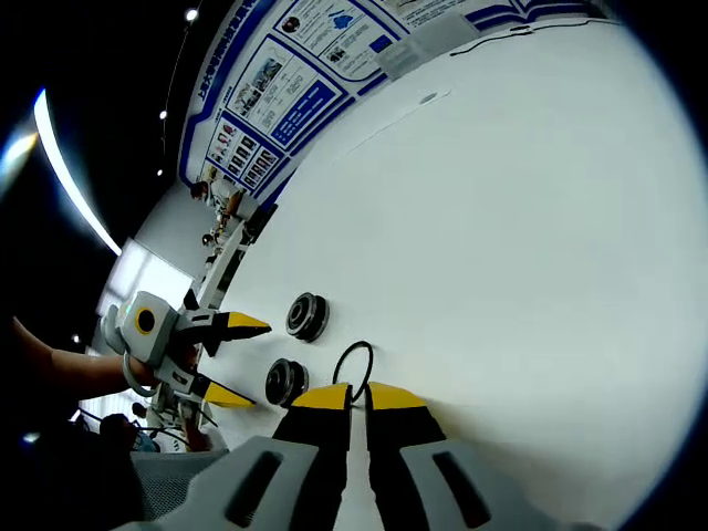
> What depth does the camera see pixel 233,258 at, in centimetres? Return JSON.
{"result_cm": 204.0}
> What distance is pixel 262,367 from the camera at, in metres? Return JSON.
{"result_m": 0.238}
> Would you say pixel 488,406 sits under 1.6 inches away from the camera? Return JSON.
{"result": false}
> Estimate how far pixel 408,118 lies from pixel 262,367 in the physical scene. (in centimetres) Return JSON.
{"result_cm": 42.5}
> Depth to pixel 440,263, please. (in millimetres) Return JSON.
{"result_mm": 140}
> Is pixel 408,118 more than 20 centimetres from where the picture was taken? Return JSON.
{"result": true}
